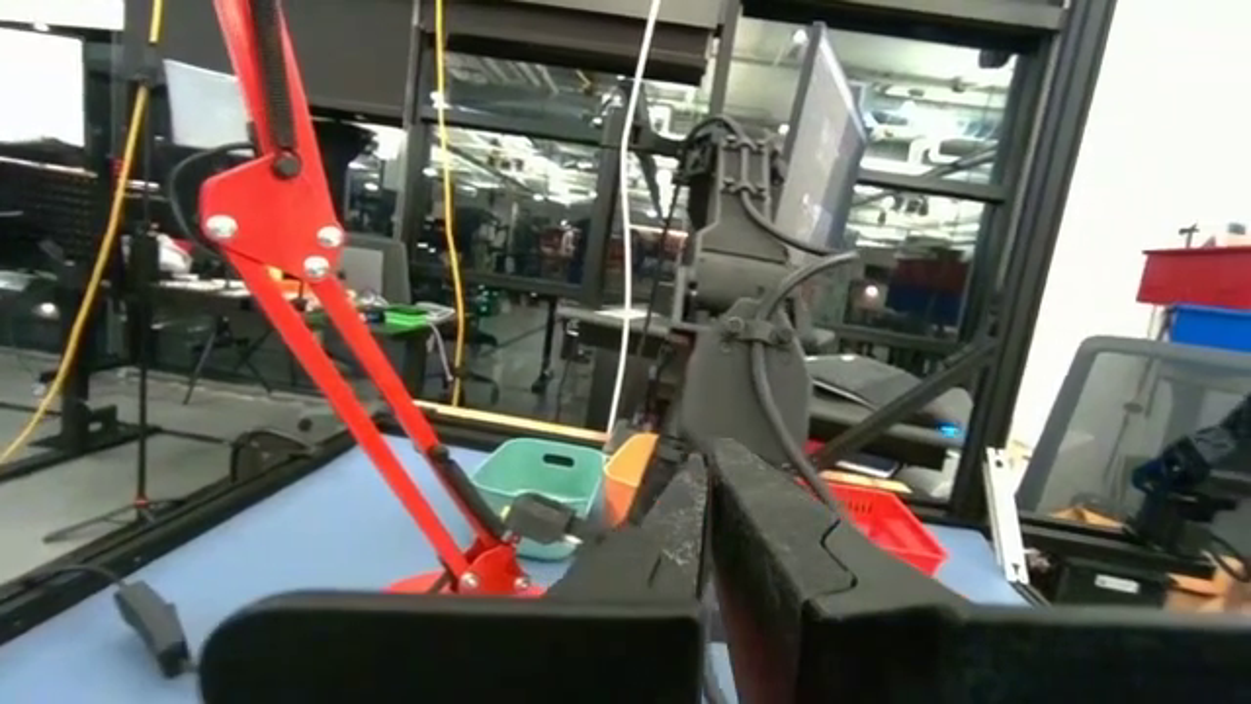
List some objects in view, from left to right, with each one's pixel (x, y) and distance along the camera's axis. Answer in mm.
black monitor: [43, 77], 2054 mm
red desk lamp arm: [274, 208], 254 mm
orange plastic basket: [882, 517], 657 mm
gray mesh office chair: [1121, 401], 1236 mm
red plastic bin: [1218, 278], 1855 mm

